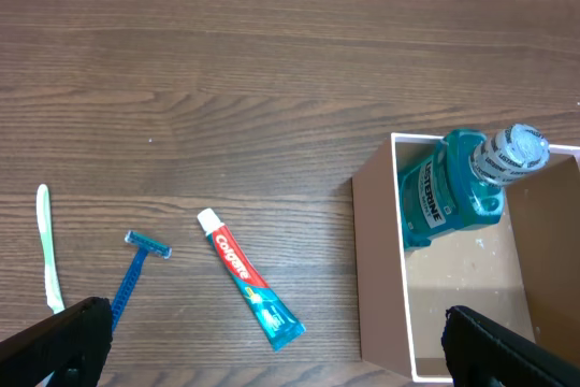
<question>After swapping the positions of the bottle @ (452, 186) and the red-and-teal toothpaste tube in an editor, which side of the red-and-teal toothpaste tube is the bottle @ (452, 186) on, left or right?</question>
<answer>Left</answer>
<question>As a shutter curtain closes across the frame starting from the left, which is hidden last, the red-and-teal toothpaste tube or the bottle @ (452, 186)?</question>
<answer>The bottle</answer>
